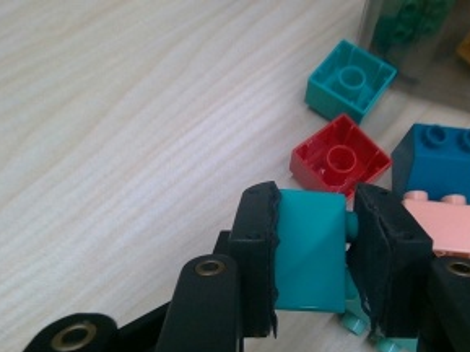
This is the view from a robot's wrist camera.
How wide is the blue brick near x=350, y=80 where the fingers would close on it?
0.032 metres

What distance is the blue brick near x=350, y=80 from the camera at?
0.176 metres

